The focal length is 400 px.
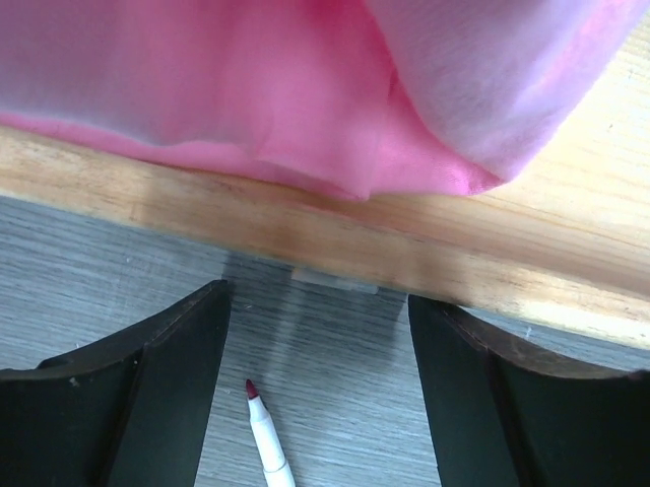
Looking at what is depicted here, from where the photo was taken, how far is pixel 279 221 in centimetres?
10.0

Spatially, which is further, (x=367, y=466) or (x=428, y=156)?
(x=367, y=466)

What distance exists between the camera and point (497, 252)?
15.5 centimetres

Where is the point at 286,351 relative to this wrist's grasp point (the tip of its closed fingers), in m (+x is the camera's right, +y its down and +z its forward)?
(-0.013, 0.024, 0.005)

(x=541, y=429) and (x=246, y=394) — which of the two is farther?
(x=246, y=394)

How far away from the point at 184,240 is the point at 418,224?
8.8cm

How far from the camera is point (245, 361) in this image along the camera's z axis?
0.503ft

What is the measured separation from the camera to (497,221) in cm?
15.6

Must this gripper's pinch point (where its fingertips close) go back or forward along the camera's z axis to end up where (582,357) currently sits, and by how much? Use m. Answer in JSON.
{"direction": "forward", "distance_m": 0.019}

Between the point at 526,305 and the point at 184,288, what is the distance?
0.115 m

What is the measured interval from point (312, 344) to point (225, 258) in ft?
0.155

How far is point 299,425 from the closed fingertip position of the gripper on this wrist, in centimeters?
5.6

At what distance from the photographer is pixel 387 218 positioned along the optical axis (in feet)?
0.494

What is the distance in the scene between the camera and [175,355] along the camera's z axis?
95mm

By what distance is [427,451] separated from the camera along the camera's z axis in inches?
6.48

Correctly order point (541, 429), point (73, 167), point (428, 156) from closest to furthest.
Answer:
point (541, 429), point (73, 167), point (428, 156)

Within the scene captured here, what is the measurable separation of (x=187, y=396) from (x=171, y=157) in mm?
74

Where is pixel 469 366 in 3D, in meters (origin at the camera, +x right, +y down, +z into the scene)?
(0.033, 0.027, 0.089)

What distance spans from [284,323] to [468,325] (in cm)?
7.5

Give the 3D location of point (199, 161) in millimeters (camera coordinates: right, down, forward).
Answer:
(-42, -28, 132)

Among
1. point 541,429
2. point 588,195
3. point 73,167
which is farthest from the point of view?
point 588,195

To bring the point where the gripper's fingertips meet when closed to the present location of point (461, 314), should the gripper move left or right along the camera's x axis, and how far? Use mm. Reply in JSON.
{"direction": "right", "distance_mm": 40}

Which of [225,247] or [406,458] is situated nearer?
[225,247]

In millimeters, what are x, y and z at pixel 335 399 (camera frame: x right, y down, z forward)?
(4, 62, 159)

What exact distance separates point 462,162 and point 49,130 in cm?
13.2

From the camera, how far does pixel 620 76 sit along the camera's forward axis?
15.4 centimetres

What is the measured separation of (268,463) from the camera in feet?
0.492
